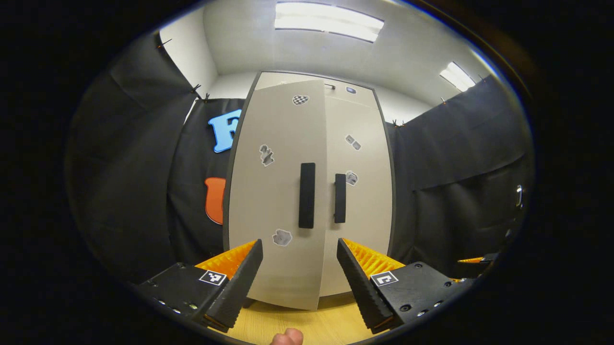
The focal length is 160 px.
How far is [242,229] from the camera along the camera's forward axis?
334 mm

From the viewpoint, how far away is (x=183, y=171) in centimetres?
68.5

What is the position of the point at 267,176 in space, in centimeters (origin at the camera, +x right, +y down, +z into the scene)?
(-9.1, 0.6, 35.5)

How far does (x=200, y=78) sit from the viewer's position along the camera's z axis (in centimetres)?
108.7

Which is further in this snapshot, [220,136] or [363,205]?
[220,136]

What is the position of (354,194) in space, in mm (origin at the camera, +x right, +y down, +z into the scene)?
(140, 66, 417)

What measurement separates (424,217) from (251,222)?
1218 mm

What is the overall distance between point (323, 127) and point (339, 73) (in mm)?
1943

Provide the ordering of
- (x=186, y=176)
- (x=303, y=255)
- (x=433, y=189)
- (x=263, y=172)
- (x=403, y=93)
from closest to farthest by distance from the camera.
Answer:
(x=303, y=255), (x=263, y=172), (x=186, y=176), (x=433, y=189), (x=403, y=93)

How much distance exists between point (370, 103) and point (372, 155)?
0.27m

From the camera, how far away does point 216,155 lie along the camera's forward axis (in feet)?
2.75

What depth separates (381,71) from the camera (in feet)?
4.69

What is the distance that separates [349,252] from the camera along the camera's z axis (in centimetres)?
11.3

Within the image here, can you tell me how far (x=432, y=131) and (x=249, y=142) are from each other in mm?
1218

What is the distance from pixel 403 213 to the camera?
964 mm

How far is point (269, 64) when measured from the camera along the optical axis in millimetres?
1454

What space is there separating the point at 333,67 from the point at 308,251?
2171 mm

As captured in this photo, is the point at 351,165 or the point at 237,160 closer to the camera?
the point at 237,160

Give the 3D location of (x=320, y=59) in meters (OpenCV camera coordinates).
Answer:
(0.186, -1.620, 1.374)

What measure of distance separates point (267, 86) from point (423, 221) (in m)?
1.40

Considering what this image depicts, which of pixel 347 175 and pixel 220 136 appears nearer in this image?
pixel 347 175

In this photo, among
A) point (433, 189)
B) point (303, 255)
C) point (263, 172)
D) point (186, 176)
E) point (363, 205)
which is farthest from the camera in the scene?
point (433, 189)

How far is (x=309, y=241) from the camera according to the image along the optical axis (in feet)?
1.02
